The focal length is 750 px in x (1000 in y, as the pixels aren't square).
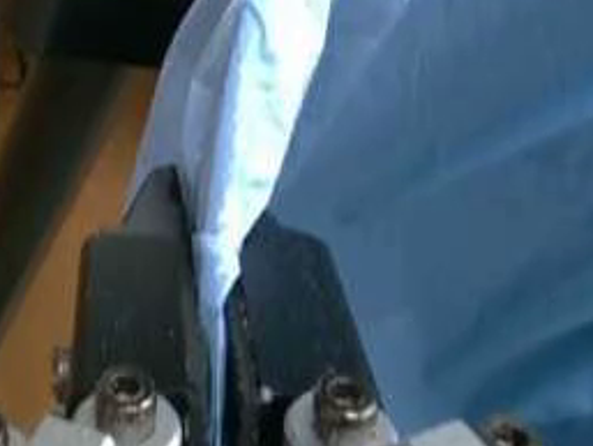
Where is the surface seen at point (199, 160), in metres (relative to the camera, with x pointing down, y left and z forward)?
(-0.007, 0.015, 0.117)

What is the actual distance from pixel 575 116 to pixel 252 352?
0.137 metres

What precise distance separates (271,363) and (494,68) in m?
0.121

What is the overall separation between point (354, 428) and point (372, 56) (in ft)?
0.335

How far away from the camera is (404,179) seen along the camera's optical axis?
8.47 inches

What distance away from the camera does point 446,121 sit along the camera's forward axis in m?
0.206

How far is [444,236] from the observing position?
0.228 meters

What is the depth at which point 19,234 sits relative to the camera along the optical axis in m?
0.390

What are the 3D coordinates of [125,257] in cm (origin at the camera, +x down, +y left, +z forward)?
(0.4, 2.5, 10.9)

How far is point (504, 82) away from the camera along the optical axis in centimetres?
20.3

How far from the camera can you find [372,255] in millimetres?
227

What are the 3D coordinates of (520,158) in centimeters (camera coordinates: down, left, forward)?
(-1.3, -5.8, 21.8)

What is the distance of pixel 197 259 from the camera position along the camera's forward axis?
0.111 metres

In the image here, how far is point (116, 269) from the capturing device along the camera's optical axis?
10.7 cm

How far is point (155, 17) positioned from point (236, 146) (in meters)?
0.139

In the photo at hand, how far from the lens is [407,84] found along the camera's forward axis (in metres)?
0.194
